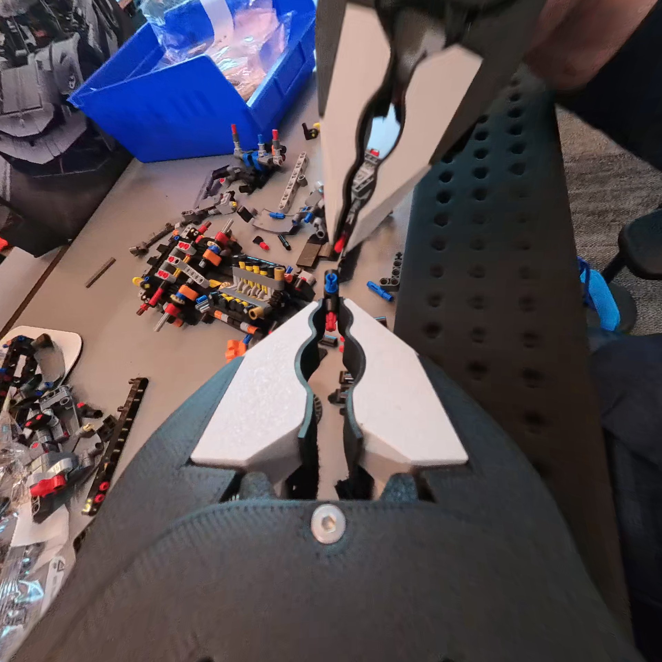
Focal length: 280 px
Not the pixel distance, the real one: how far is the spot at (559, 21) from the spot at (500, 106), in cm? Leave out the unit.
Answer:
8.4
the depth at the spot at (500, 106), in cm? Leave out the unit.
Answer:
22.6
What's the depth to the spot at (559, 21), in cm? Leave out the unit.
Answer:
14.6
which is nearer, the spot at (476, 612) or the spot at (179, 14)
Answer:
spot at (476, 612)
